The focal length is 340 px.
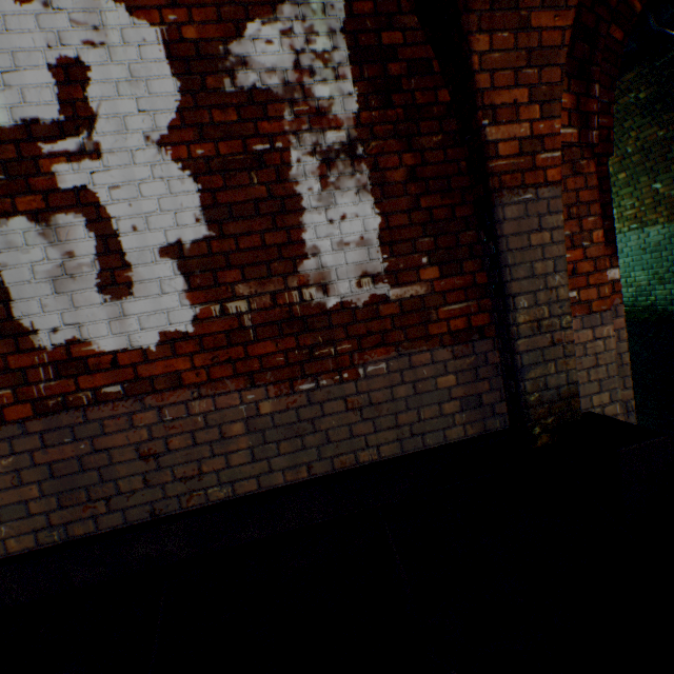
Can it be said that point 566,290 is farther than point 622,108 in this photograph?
No

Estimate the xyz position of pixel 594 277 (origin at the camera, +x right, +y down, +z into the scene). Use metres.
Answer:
(1.77, -0.41, 2.32)

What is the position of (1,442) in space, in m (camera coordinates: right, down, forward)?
(-1.85, 0.59, 1.86)

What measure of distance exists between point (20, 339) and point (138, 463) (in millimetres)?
938

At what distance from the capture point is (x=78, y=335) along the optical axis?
1.90 metres

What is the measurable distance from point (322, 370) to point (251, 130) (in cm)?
150

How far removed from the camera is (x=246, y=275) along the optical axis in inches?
80.0

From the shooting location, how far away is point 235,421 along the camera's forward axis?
2.07 metres

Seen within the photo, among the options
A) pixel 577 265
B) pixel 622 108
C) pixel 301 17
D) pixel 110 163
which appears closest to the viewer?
pixel 110 163

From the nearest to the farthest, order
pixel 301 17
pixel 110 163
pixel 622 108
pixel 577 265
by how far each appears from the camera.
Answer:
pixel 110 163, pixel 301 17, pixel 577 265, pixel 622 108

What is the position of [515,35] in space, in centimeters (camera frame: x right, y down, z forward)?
(101, -171, 191)

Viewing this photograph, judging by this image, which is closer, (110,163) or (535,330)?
(110,163)

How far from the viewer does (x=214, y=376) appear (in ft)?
6.66

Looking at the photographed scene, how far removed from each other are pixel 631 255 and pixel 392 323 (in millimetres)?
6511

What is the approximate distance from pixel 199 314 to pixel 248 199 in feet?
2.43

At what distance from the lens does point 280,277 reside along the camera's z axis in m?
2.07

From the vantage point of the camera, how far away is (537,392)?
7.20 feet

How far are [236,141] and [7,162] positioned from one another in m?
1.20

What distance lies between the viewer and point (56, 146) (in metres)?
1.83

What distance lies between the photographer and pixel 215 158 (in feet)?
6.46

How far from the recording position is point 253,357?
206 centimetres

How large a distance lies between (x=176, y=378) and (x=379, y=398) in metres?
1.26
